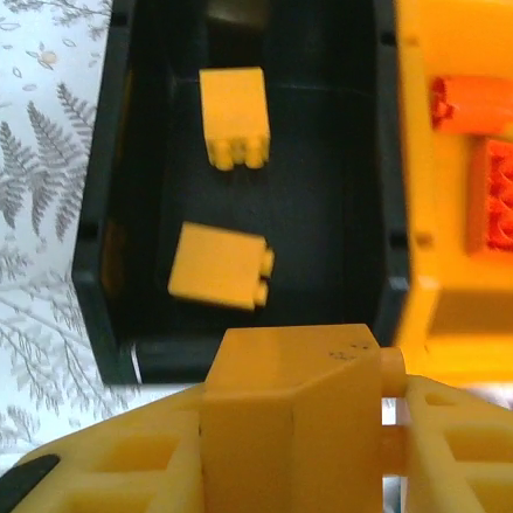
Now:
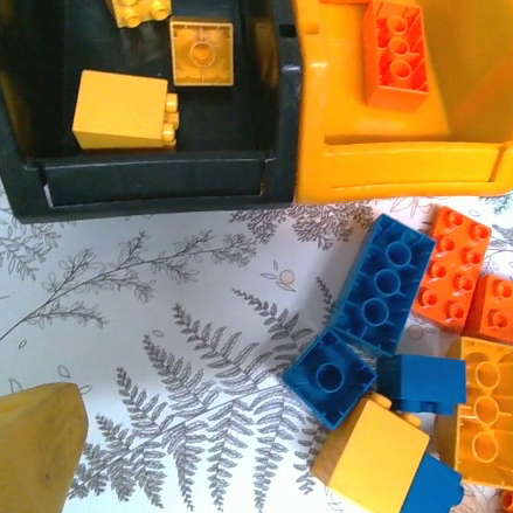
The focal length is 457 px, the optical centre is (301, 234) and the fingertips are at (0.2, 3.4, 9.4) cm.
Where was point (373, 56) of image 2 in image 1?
[481, 206]
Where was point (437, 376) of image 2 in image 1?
out of view
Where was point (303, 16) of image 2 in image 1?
[415, 218]
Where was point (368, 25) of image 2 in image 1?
[479, 166]
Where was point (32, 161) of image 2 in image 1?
[127, 344]
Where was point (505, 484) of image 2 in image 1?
out of view
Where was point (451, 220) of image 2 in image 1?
out of view
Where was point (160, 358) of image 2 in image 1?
out of view
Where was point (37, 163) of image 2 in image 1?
[131, 345]
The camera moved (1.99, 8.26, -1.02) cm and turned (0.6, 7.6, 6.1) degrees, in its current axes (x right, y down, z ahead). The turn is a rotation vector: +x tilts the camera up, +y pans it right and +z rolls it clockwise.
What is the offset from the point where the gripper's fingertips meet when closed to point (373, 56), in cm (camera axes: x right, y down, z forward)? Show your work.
Match in image 1: (481, 206)
Lens distortion: small
Corrected for the turn = (481, 206) rotated by (-0.6, -7.6, -6.1) degrees = (411, 197)
Parallax in y = 197 − 56 = 141 px
Pixels from centre = 197 − 234 = -37 px
Depth = (focal length × move down − pixels from centre × move ahead) ÷ parallax = (457 × 8.26 − (-37) × (-1.02)) ÷ 141 = (3774.82 − 37.74) ÷ 141 = 3737.08 ÷ 141 = 26.5 cm
Right of the camera = (x − centre x) × depth ÷ focal length = (373 − 301) × 26.5 ÷ 457 = 4.2 cm
Down from the camera = (y − centre y) × depth ÷ focal length = (56 − 234) × 26.5 ÷ 457 = -10.3 cm
Offset = (right, down, depth) − fingertips = (4.2, -10.3, 26.5) − (0.2, 3.4, 9.4) = (4.0, -13.7, 17.1) cm
Would the fingertips close on that exact spot? no
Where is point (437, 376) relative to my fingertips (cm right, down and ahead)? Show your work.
Match in image 1: out of view, so can't triangulate
Estimated depth ≈ 20.2 cm
Right of the camera = (x − centre x) × depth ÷ focal length = (437 − 301) × 20.2 ÷ 457 = 6.0 cm
Down from the camera = (y − centre y) × depth ÷ focal length = (376 − 234) × 20.2 ÷ 457 = 6.3 cm
Offset = (right, down, depth) − fingertips = (6.0, 6.3, 20.2) − (0.2, 3.4, 9.4) = (5.8, 2.9, 10.8) cm
Would the fingertips close on that exact spot? no
